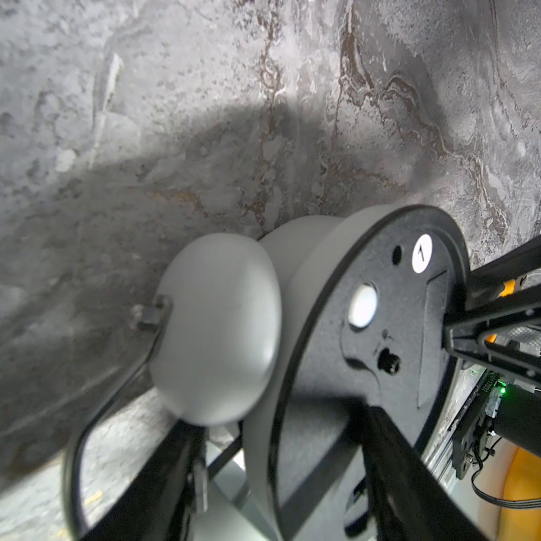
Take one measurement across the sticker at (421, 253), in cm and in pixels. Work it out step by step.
Physical size ≈ 1.2 cm
Opposite edges: (415, 272), (428, 235)
Size in the image = sqrt((428 - 415)^2 + (272 - 235)^2) = 39 px
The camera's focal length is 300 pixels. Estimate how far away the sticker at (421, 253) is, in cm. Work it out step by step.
Distance from the camera = focal length * physical size / size in the image = 300 * 1.2 / 39 = 9.2 cm
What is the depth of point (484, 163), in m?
0.240
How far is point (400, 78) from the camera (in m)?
0.152
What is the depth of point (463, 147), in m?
0.211
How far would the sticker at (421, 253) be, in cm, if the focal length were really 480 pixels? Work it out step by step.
Distance from the camera = focal length * physical size / size in the image = 480 * 1.2 / 39 = 14.8 cm
